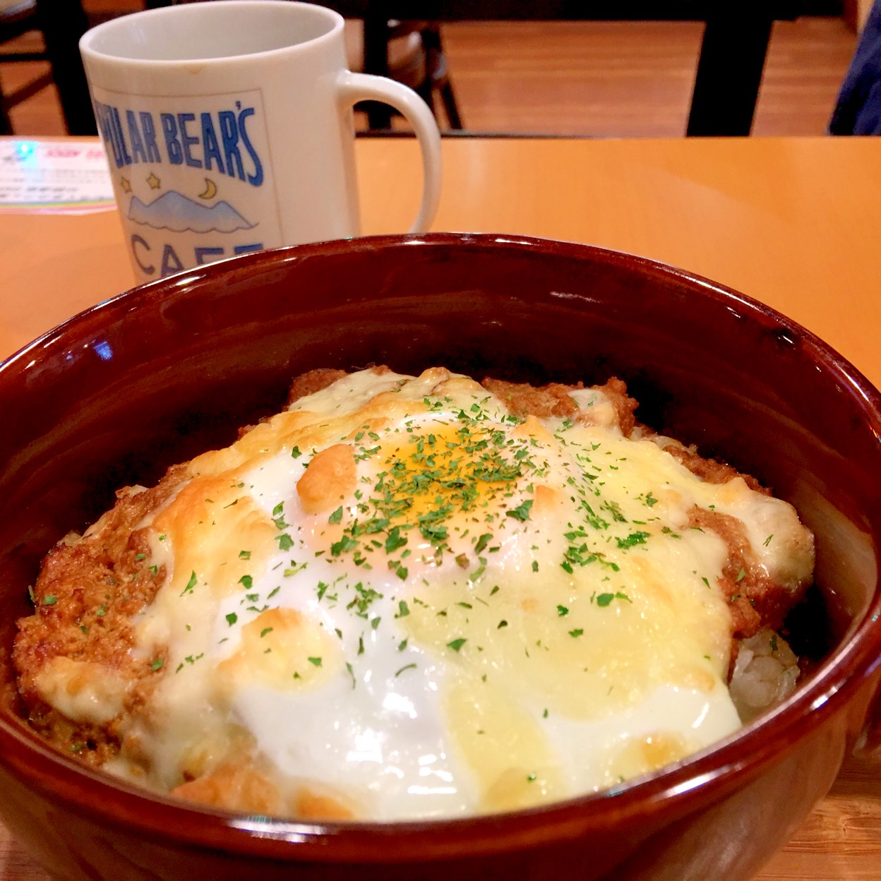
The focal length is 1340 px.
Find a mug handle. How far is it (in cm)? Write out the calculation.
Pixel: (414, 116)
Opposite edges: (370, 74), (437, 208)
Size in pixels = √((437 - 370)² + (208 - 74)²) = 150 px
True size ≈ 4.4 cm
Distance = focal length × true size / size in pixels = 1340 × 4.4 / 150 = 39.3 cm
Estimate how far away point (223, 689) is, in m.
0.27
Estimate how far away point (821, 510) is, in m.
0.30
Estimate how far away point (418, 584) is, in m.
0.28
